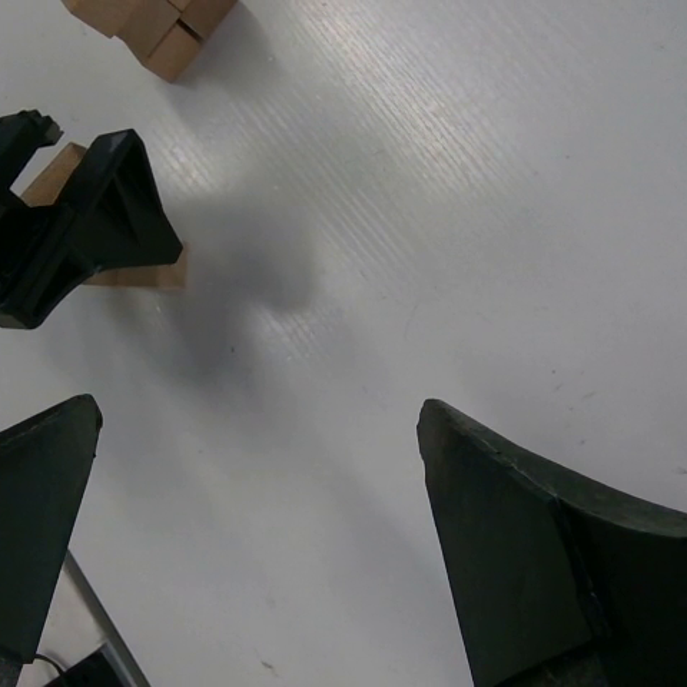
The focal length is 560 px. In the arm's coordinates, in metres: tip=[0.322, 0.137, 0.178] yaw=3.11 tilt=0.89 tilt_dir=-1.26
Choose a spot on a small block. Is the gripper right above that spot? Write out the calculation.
Small block: at (181, 49)
Spot straight below the gripper: (387, 359)
Gap right in the picture ≈ -0.118 m
Gap up in the picture ≈ 0.176 m
Picture right, in the arm's axes = (cos(yaw), sin(yaw)) = (cos(3.11), sin(3.11)) = (-1.000, 0.032)
Picture up, in the arm's axes = (-sin(yaw), cos(yaw)) = (-0.032, -1.000)
Move = gap right × picture right + gap up × picture up = -0.118 × (-1.000, 0.032) + 0.176 × (-0.032, -1.000) = (0.112, -0.180) m
Target = tip + move = (0.322, 0.137) + (0.112, -0.180) = (0.434, -0.043) m
Distance to move = √(0.112² + (-0.180)²) = 0.212 m
Lined up (within 0.02 m)? 0.212 ≥ 0.02, so no
